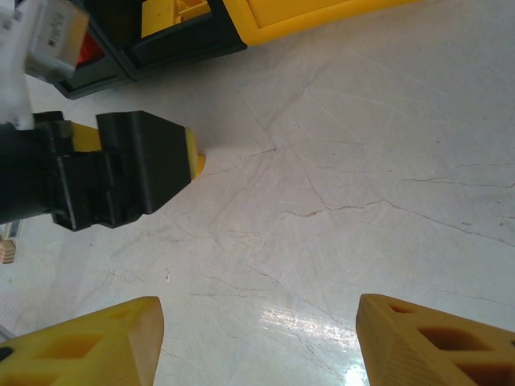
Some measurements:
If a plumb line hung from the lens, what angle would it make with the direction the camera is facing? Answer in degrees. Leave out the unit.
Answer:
34
